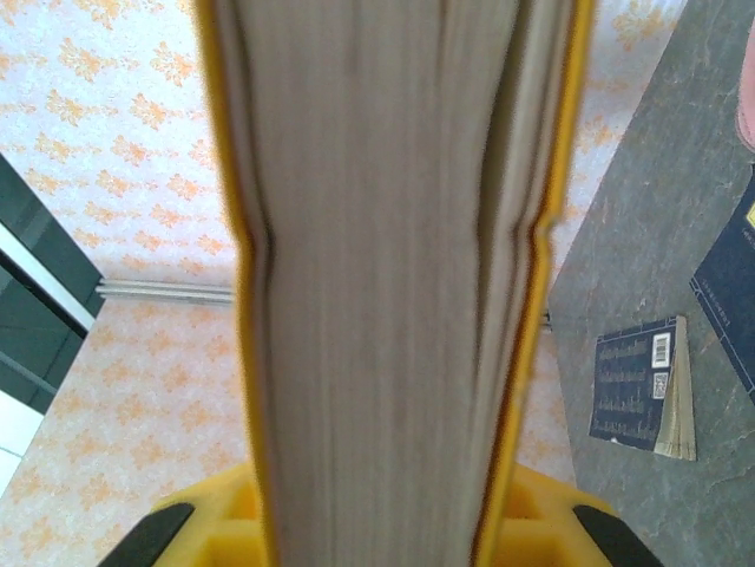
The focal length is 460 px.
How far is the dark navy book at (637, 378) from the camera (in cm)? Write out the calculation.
Real size ≈ 13.6 cm
Edges: (634, 326), (642, 449)
Size in the image = √((642 − 634)² + (449 − 326)²) = 123 px
Distance from the camera = focal length × real size ÷ size in the image = 460 × 13.6 ÷ 123 = 50.9 cm
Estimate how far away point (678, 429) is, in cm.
41.3
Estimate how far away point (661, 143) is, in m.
0.500
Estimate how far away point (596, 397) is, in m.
0.587
